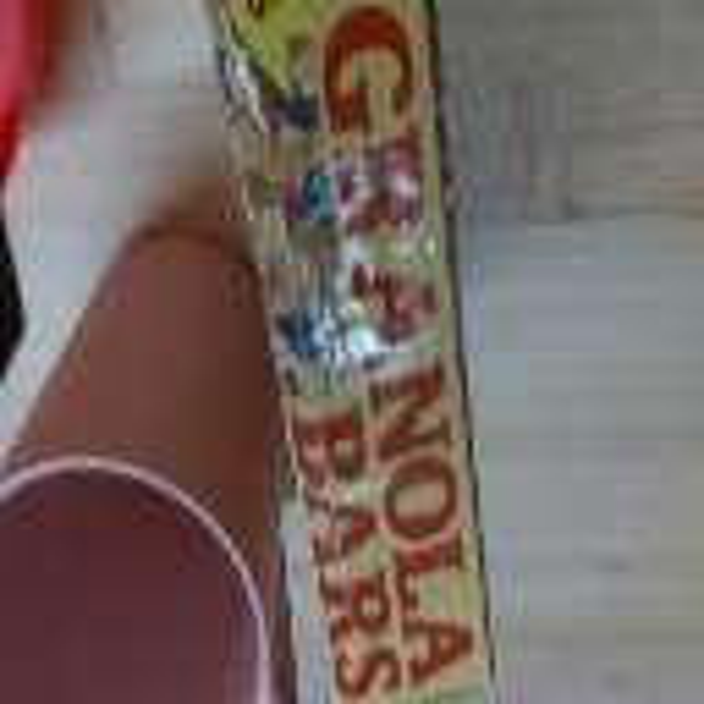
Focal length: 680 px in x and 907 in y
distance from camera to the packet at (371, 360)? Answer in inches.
Roughly 4.5in

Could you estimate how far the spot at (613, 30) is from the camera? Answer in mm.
Roughly 197mm

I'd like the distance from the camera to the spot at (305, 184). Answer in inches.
Roughly 4.2in

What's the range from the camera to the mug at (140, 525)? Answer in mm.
Roughly 220mm

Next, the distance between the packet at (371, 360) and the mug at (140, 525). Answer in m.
Roughly 0.134m

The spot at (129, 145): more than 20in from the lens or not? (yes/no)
No

